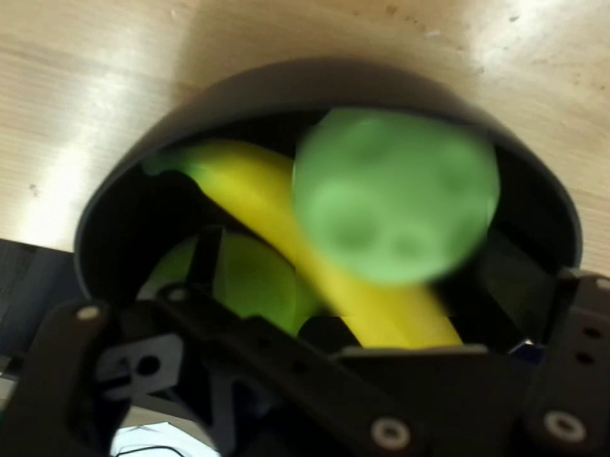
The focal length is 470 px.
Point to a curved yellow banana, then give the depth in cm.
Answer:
(257, 191), 17.9 cm

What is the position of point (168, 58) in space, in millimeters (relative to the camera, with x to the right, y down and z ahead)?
(-53, -67, 180)

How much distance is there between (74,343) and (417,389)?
0.068 meters

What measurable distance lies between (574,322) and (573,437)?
0.033 meters

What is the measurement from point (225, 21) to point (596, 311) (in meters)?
0.148

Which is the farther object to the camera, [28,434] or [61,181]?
[61,181]

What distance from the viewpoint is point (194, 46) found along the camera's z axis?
17.7 cm

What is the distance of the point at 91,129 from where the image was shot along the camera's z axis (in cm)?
20.3

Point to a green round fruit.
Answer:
(257, 278)

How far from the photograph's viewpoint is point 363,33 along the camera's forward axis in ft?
0.573

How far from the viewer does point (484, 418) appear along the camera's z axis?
81 mm

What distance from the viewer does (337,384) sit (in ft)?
0.255

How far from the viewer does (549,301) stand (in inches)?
4.97

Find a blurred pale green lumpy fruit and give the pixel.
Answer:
(396, 193)

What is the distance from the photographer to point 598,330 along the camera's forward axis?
0.093 meters

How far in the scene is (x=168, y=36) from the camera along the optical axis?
0.174m

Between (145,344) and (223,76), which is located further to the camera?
(223,76)

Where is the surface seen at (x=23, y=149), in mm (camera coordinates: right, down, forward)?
(-130, -37, 210)

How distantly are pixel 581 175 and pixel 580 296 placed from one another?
5.33 inches

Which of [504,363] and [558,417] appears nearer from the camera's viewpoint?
[558,417]
